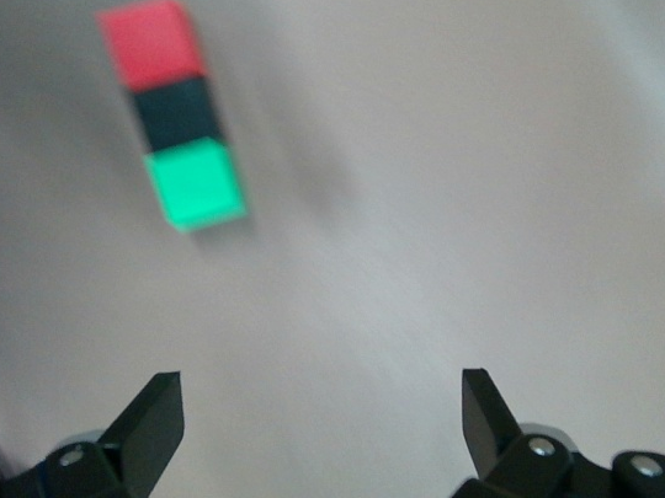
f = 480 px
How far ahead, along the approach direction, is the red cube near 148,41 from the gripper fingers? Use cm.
It's 7.0 cm.
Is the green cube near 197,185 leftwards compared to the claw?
yep
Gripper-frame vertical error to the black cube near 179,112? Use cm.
Go 9.6 cm up.
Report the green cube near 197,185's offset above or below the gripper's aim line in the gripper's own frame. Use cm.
Move the gripper 6.1 cm up.
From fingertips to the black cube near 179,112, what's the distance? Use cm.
roughly 13.9 cm
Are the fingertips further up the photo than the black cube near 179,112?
Nope.
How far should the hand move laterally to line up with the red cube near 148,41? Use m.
Around 0.083 m to the left.
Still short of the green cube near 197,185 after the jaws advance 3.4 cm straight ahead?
yep
